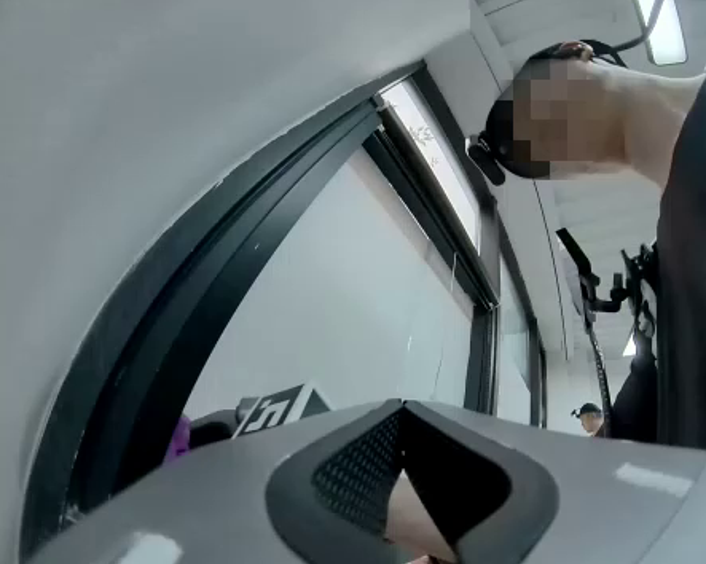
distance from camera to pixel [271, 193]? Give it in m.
0.328 m

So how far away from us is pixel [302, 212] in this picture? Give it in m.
0.359 m

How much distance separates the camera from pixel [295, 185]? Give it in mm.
355 mm

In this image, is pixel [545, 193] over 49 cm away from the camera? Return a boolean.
True

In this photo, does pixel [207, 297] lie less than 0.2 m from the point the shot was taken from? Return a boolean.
False

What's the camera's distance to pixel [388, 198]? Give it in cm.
64.7 cm

